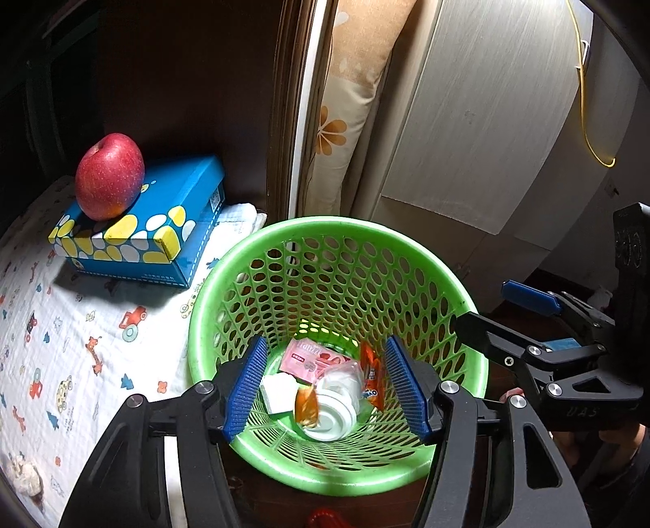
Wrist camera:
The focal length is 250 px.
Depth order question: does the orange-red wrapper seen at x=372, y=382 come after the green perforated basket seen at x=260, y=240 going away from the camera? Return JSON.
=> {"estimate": true}
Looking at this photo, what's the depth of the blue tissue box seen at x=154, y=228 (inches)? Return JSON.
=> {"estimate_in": 7.2}
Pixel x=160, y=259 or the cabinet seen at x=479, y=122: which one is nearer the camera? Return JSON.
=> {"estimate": "pixel x=160, y=259"}
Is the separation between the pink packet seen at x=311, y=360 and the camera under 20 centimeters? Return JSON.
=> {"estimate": false}
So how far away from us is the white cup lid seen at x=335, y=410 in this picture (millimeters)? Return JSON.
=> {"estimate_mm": 307}
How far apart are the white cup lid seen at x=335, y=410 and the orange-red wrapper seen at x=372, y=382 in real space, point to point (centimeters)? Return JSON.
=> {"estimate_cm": 7.0}
